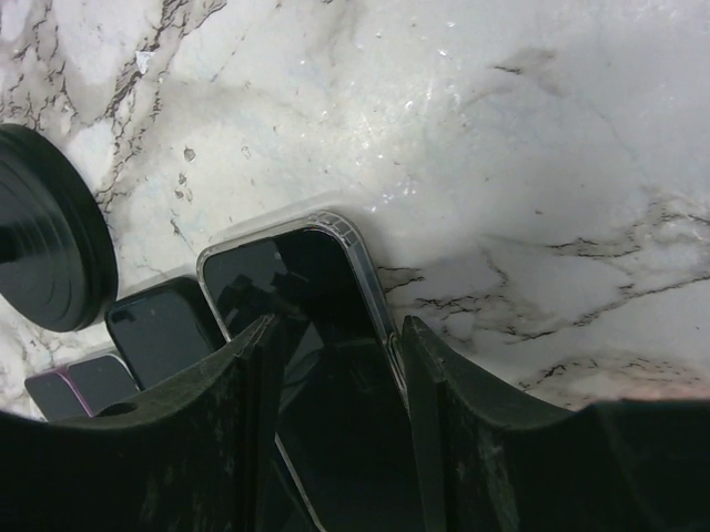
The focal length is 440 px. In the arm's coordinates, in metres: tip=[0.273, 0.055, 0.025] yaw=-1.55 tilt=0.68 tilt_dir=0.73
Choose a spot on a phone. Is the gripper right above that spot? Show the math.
Phone: at (304, 270)
Spot straight below the gripper: (345, 322)
Gap right in the image ≈ -0.016 m
Gap up in the image ≈ 0.017 m
Image right, in the arm's axes = (cos(yaw), sin(yaw)) = (cos(-1.55), sin(-1.55)) = (0.021, -1.000)
Image up, in the arm's axes = (-sin(yaw), cos(yaw)) = (1.000, 0.021)
Move = gap right · image right + gap up · image up = -0.016 · (0.021, -1.000) + 0.017 · (1.000, 0.021) = (0.017, 0.016) m
New position = tip + move = (0.273, 0.055) + (0.017, 0.016) = (0.290, 0.071) m
Length of the move = √(0.017² + 0.016²) = 0.023 m
Lined up (within 0.02 m)? 0.023 ≥ 0.02, so no
